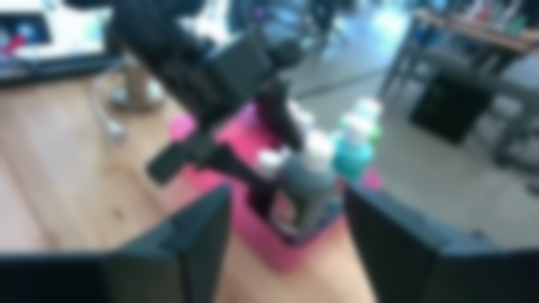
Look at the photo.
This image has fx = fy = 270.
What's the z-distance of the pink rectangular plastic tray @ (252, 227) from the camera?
0.30 metres
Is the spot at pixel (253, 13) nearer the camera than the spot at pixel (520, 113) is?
no
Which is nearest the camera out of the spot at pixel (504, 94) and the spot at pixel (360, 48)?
the spot at pixel (504, 94)
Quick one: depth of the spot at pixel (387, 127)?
2.39 metres
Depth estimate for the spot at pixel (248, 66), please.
0.20 metres
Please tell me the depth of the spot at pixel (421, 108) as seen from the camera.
2.42 metres
